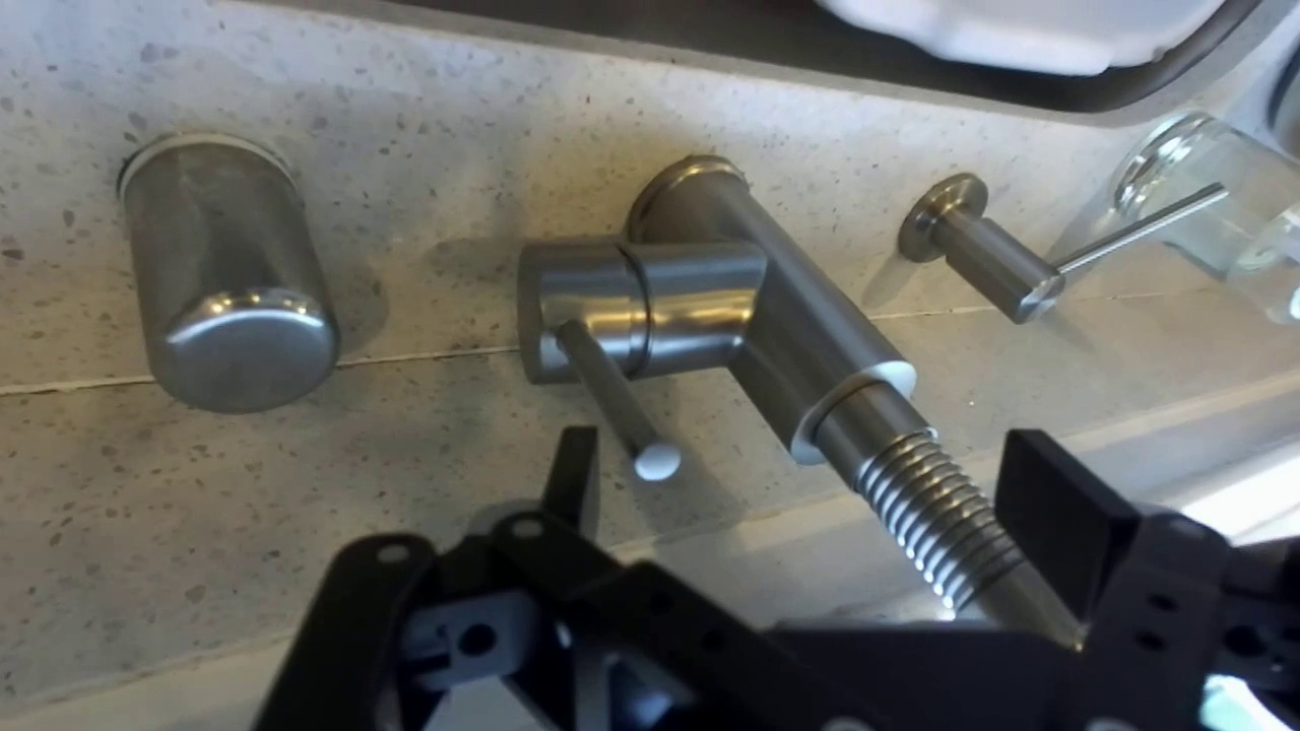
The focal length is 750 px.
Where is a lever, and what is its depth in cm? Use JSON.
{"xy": [613, 402], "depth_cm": 17.4}
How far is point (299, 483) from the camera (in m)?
0.233
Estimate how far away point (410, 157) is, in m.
0.232
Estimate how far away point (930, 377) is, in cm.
40.2
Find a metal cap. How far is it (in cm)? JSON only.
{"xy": [240, 284], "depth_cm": 17.1}
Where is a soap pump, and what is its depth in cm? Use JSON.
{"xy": [979, 248], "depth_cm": 36.2}
